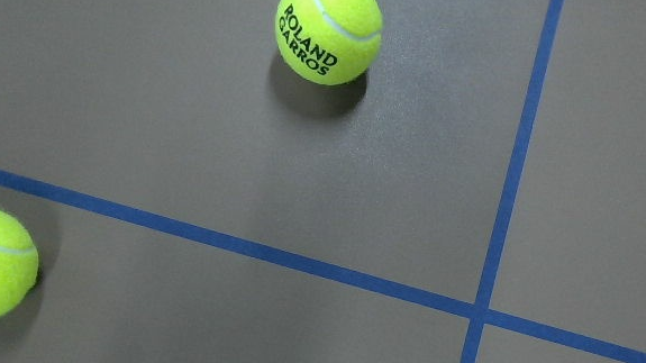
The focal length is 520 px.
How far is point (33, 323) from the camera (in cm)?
33.4
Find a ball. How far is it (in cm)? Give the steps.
Location: (328, 24)
Opposite edges: (275, 30), (380, 30)
Size in pixels = 380 - 275 = 105 px
Physical size ≈ 6.5 cm
Distance = focal length · physical size / size in pixels = 520 · 6.5 / 105 = 32.2 cm
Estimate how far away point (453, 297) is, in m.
0.35
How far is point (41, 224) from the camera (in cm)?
34.1
